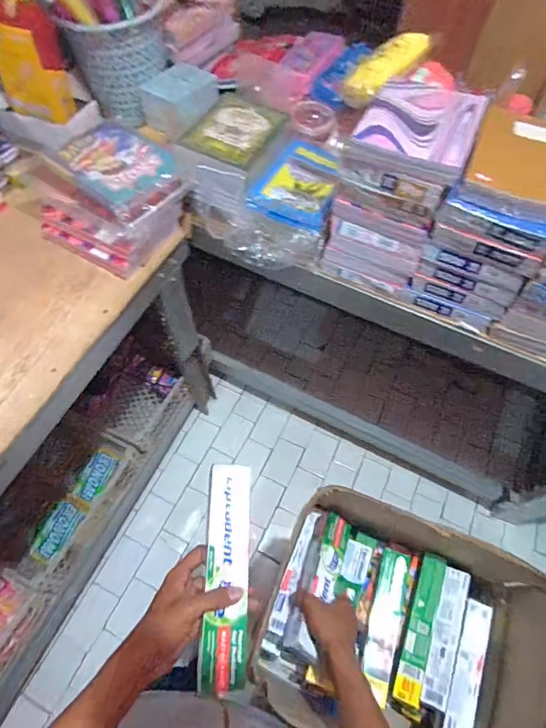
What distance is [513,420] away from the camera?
1340 millimetres

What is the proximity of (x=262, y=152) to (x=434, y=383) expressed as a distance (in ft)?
3.43

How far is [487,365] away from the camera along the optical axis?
1.38 metres

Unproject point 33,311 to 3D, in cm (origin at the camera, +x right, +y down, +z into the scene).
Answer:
(-43.0, -9.4, 75.3)

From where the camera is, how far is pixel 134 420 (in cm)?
135.8

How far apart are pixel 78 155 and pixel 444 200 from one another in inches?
25.64

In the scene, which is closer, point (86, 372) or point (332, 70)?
point (86, 372)

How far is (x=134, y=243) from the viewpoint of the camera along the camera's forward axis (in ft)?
2.41

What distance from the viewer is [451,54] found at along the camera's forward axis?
103.1cm

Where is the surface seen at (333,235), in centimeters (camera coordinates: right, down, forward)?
(10.8, -22.8, 74.3)

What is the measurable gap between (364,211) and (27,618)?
1182mm

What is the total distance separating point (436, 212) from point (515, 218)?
0.349 feet

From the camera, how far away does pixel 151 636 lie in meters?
0.41

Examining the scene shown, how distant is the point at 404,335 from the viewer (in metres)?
1.53

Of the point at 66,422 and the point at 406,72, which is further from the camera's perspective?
the point at 66,422

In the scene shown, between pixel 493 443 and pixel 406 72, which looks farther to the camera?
pixel 493 443

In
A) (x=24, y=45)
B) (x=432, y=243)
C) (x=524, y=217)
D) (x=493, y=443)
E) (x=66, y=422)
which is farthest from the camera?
(x=493, y=443)

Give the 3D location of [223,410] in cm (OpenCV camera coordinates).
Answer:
(-17.6, 16.7, 149.5)

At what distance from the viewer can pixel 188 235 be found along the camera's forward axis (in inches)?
34.47

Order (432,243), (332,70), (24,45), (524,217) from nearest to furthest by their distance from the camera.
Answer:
(524,217) → (432,243) → (24,45) → (332,70)

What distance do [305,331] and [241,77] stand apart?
0.92 metres

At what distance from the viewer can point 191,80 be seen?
97.0 cm

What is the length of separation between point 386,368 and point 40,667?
4.549 feet
